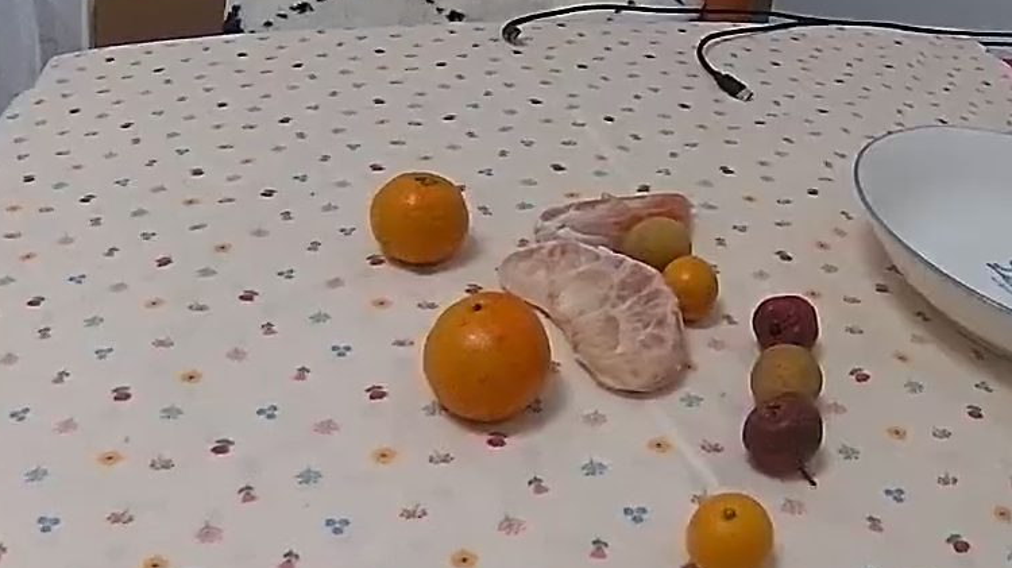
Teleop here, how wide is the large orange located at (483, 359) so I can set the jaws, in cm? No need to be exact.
approx. 4 cm
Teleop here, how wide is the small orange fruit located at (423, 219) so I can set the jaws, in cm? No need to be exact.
approx. 4 cm
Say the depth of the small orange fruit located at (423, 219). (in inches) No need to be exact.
approx. 15 in
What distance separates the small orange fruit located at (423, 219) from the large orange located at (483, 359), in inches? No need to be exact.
approx. 4 in
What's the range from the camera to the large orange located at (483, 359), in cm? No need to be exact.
approx. 31 cm
